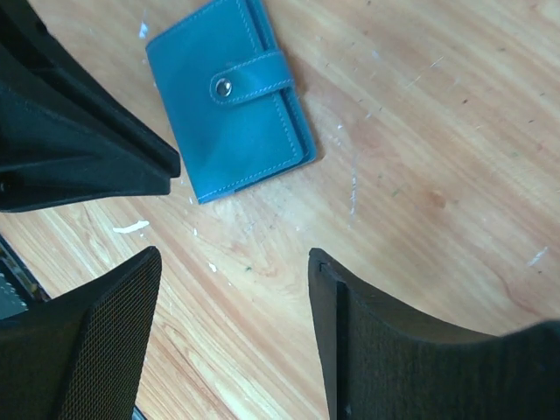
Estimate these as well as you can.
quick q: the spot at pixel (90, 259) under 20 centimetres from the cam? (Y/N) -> N
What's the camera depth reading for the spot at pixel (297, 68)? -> About 21.5 centimetres from the camera.
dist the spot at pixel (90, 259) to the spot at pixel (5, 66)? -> It comes to 19.5 centimetres.
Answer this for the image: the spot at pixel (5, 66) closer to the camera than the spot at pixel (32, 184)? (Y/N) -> Y
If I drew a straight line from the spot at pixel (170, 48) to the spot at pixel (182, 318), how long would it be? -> My estimate is 17.8 centimetres.
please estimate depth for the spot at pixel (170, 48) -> Roughly 22.0 centimetres.
